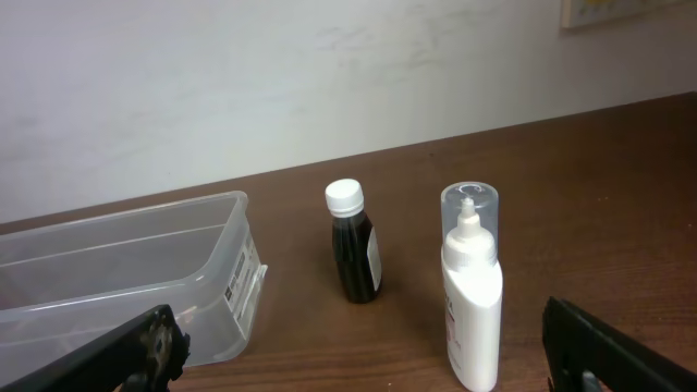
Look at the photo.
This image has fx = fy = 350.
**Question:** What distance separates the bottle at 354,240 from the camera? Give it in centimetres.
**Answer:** 29.6

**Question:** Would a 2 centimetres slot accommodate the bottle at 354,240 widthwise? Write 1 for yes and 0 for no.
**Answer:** 0

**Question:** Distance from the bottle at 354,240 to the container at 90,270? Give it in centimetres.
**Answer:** 32.3

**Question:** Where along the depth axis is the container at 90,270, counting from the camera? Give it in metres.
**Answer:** 0.403

